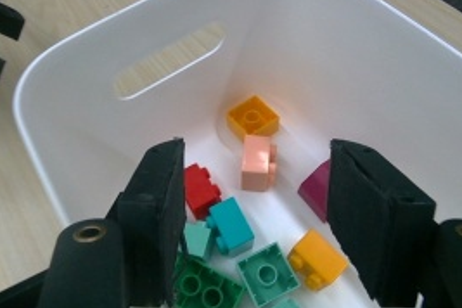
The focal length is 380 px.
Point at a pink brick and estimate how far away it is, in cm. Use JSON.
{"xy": [256, 163], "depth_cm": 27.4}
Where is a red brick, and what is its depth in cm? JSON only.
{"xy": [201, 191], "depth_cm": 26.0}
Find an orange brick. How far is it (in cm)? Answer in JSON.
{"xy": [253, 118], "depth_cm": 31.3}
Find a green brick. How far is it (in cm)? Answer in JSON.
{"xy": [210, 291], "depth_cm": 24.4}
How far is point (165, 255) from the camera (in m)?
0.075
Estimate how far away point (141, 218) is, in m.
0.071
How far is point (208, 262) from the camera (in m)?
0.260
